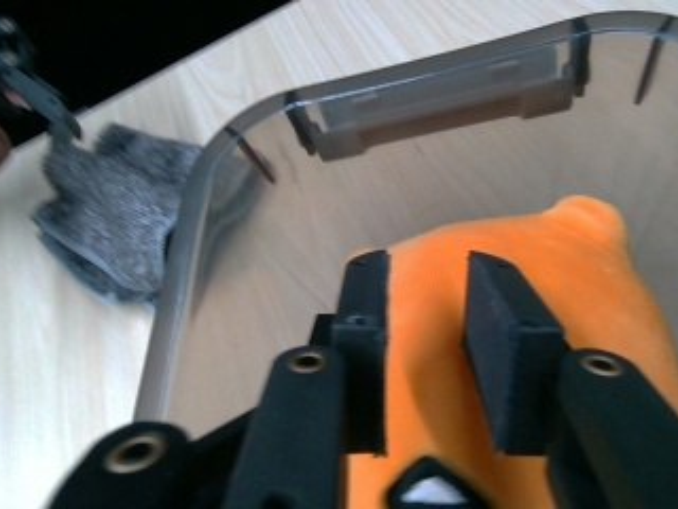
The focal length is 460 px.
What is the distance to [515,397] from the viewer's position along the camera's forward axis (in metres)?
0.072

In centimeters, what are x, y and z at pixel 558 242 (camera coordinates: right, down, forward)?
(6.2, -0.3, 12.5)

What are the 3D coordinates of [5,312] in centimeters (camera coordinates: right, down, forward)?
(-23.6, 4.2, 34.9)

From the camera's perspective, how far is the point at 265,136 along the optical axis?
0.162 m

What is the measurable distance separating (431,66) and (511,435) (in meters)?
0.117

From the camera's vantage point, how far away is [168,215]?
27.2cm

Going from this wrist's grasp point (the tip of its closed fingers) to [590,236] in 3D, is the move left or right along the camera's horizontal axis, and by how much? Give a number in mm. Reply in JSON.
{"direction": "right", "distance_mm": 55}

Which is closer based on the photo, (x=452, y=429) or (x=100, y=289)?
(x=452, y=429)

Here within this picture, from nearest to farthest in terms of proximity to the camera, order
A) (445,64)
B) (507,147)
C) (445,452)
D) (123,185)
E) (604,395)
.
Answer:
(604,395)
(445,452)
(445,64)
(507,147)
(123,185)

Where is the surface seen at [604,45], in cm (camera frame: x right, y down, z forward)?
(8.1, -6.3, 13.2)

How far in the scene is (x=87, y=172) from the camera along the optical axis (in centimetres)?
31.9

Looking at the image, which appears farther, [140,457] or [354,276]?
[354,276]

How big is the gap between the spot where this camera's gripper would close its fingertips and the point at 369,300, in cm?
3.3

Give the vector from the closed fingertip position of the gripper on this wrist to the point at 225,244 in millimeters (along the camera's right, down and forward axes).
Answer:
(-56, -10, 42)

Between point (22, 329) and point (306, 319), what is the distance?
8.29 inches

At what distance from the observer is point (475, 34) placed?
330 millimetres

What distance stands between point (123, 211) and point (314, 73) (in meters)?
0.178

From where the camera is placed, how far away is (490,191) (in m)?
0.263

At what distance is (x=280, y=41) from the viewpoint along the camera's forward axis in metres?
0.401

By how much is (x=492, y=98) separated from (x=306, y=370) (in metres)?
0.121

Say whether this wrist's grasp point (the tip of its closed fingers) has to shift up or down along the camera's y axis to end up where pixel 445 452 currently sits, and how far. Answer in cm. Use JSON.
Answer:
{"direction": "down", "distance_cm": 3.1}

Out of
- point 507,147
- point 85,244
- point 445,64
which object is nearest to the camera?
point 445,64

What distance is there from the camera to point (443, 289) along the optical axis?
0.388ft

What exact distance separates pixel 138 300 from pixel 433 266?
23.3 cm

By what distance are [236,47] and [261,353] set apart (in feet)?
0.944

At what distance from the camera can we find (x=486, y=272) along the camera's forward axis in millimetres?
91

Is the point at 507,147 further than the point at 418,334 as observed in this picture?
Yes
